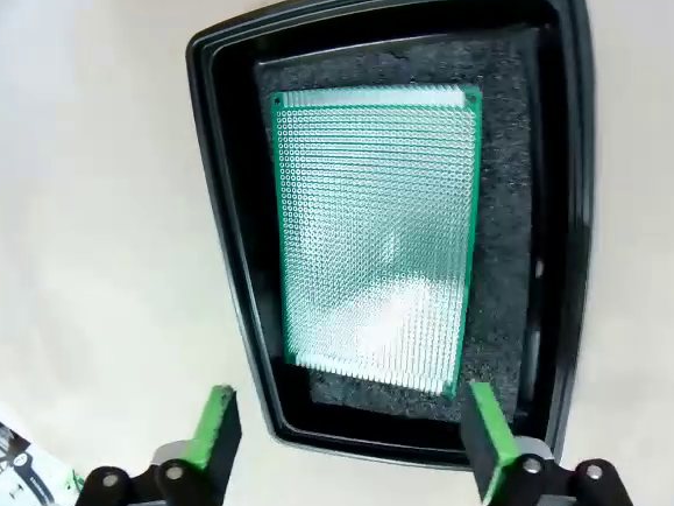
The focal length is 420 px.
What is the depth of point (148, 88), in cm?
18.1
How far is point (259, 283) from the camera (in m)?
0.18
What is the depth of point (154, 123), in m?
0.19
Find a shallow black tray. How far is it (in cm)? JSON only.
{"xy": [225, 213], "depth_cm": 16.2}
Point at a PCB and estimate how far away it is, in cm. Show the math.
Location: (376, 236)
Edge pixels: (281, 240), (474, 240)
Size in the image = 474 - 281 = 193 px
Real size: about 7.9 cm
Depth = focal length * real size / size in the image = 420 * 7.9 / 193 = 17.2 cm
